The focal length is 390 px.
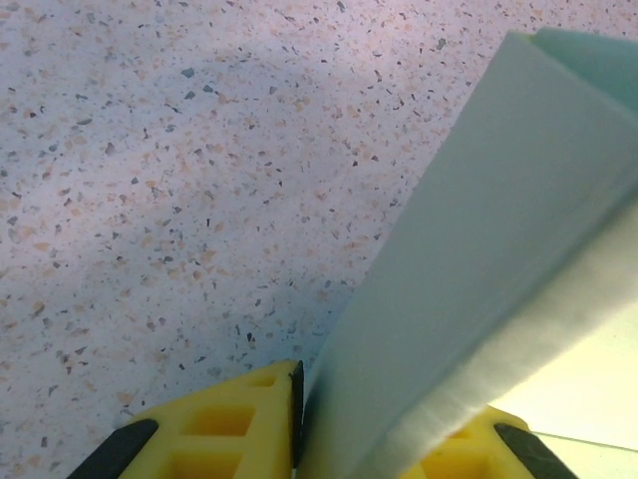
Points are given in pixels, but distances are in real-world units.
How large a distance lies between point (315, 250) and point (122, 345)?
0.063 metres

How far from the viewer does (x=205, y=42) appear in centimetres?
14.0

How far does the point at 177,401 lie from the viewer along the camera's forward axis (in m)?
0.069

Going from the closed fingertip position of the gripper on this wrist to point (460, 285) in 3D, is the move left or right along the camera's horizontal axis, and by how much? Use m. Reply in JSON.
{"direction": "right", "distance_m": 0.017}

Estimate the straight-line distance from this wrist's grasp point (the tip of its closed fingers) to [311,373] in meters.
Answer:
0.018

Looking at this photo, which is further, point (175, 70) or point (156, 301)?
point (175, 70)

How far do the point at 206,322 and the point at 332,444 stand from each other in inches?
2.46

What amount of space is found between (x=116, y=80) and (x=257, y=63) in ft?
0.160

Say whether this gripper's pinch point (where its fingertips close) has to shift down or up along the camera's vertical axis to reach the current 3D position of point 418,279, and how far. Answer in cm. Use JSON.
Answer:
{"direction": "up", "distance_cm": 2.8}

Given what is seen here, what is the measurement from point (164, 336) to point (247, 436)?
61 mm

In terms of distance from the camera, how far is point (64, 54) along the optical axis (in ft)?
0.411

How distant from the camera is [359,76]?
15.3cm

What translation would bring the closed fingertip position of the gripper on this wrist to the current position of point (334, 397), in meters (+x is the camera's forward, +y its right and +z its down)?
(-0.022, 0.002, -0.005)

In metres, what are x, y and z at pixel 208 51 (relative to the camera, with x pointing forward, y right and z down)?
(0.139, -0.040, -0.068)

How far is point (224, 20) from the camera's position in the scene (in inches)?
5.68

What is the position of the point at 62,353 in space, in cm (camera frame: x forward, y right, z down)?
(10.3, -6.9, 3.1)

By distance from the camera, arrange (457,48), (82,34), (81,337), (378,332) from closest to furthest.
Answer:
(378,332) → (81,337) → (82,34) → (457,48)

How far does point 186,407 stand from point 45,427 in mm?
59

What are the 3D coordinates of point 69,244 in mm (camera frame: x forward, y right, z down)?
(111, -72, 2)

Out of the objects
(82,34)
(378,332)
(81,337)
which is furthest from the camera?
(82,34)

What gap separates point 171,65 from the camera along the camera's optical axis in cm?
13.4

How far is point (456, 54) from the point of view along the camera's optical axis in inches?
6.70

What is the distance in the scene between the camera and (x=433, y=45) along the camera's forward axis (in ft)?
0.551

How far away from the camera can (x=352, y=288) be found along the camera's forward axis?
129 millimetres

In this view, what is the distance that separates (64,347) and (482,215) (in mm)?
109

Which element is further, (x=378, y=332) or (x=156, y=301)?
(x=156, y=301)

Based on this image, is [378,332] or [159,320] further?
[159,320]
